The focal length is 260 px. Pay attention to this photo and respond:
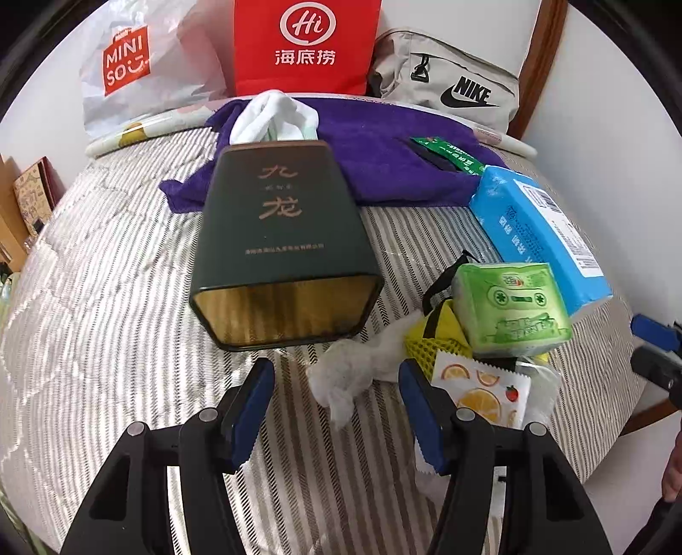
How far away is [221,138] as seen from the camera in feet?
0.668

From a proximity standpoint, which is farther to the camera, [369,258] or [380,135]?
[380,135]

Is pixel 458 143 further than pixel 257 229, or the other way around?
pixel 458 143

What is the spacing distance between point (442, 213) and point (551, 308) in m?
0.146

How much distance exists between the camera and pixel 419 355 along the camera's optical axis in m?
0.133

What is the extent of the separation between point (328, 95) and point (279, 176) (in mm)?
288

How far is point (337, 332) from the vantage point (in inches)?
5.66

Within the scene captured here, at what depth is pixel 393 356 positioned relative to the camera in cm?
14.0

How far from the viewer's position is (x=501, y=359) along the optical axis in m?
0.127

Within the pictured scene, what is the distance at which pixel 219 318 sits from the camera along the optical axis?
4.14 inches

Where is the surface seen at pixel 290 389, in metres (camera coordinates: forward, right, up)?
(0.132, -0.025, -0.049)

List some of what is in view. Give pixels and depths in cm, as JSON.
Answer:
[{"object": "dark green tin box", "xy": [284, 238], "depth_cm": 10.2}, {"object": "crumpled white tissue", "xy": [350, 376], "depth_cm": 13.1}, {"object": "purple towel", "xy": [383, 157], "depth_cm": 25.6}, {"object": "orange-print wipe packet", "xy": [481, 392], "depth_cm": 11.4}, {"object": "green tissue pack", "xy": [511, 308], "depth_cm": 12.3}]

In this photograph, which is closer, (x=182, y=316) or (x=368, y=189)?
(x=182, y=316)

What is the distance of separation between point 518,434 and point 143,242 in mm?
263

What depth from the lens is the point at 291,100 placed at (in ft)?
0.638

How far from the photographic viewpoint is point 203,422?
2.69 inches

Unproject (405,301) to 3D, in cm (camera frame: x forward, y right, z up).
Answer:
(17.1, 4.6, -0.3)

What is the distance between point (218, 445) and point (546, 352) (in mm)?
183
